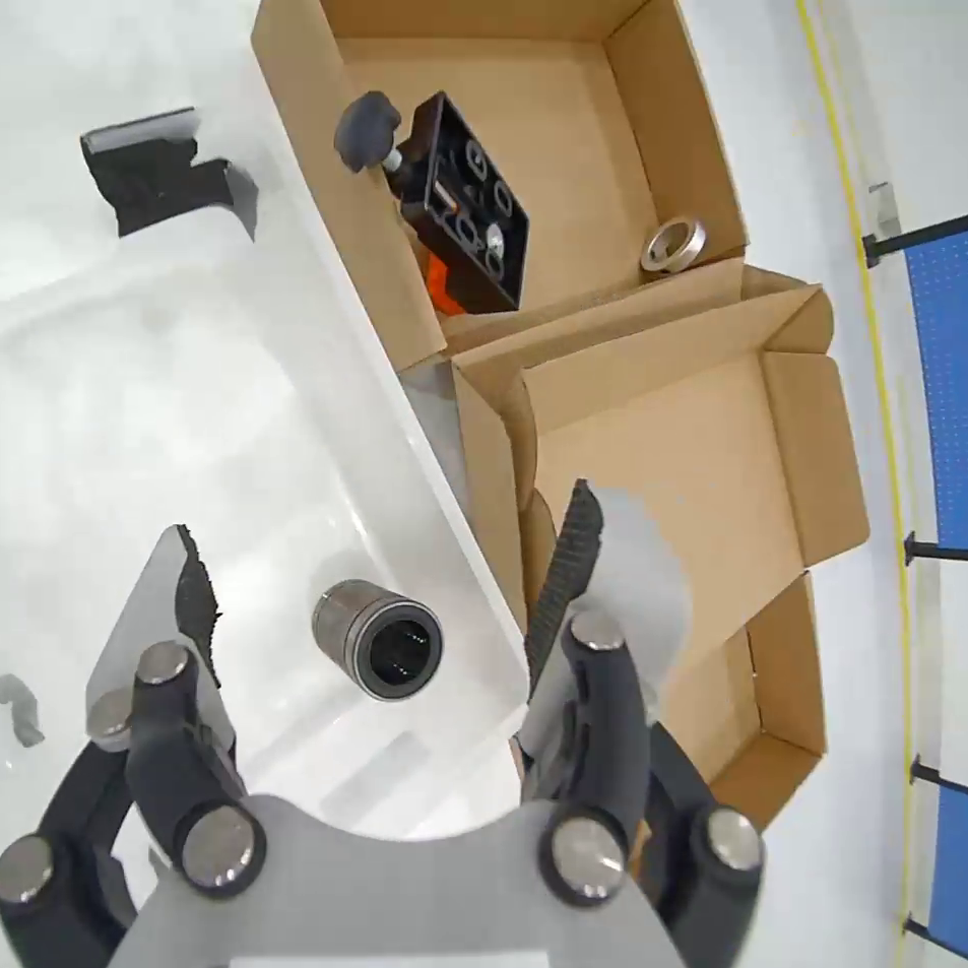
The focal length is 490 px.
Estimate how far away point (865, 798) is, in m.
2.065
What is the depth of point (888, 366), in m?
1.913
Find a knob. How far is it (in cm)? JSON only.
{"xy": [463, 217], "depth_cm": 25.1}
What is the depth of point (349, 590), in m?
0.278
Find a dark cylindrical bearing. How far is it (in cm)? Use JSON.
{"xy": [377, 638], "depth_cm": 24.0}
